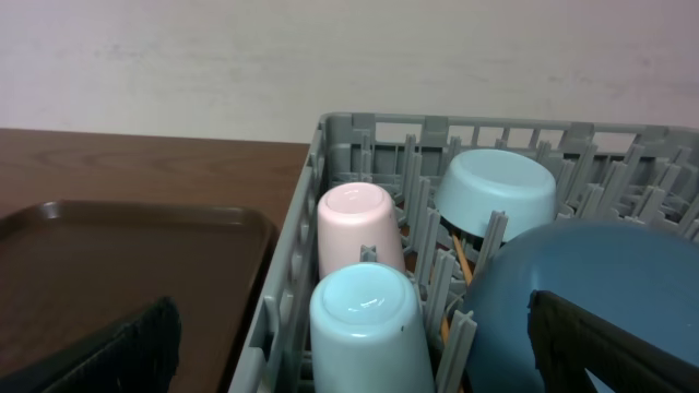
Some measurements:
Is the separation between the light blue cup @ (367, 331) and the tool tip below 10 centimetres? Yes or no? Yes.
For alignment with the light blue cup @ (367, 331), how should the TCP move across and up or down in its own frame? Right by 1.0 centimetres; down by 5.7 centimetres.
